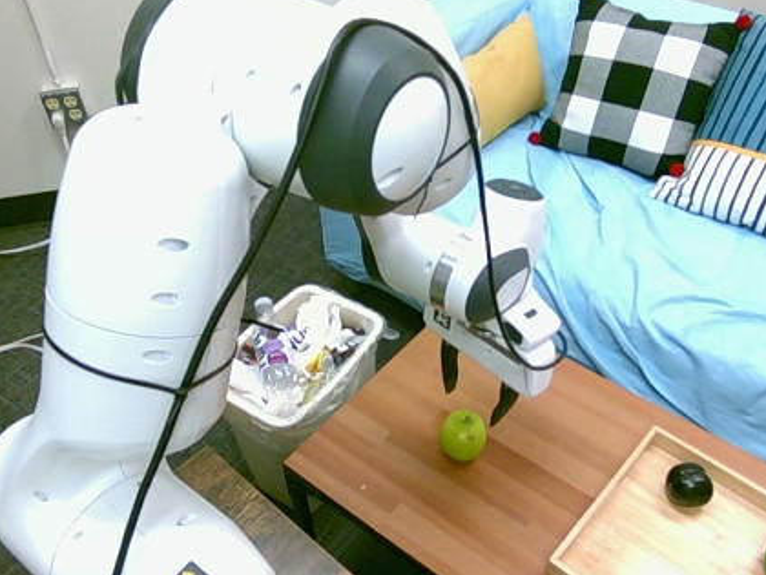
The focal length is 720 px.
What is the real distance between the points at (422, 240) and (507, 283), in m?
0.10
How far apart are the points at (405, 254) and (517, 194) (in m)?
0.14
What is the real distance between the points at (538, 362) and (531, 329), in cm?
4.5
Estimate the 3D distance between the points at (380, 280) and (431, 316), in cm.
18.2
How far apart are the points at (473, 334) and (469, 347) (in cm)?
2.3
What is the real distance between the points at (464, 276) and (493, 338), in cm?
18.5
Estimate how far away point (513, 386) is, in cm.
94.2
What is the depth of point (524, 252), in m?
0.80
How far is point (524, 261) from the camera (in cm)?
79.5
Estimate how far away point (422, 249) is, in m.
0.79
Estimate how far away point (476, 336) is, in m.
0.95
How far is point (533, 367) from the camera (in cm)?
88.3
